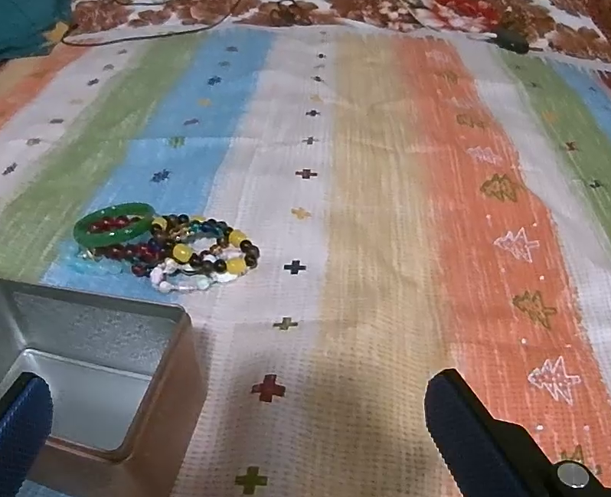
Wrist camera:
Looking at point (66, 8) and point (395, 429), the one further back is point (66, 8).
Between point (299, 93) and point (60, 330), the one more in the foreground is point (60, 330).
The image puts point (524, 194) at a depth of 17 inches.
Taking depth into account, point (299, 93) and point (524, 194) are 12 inches apart.
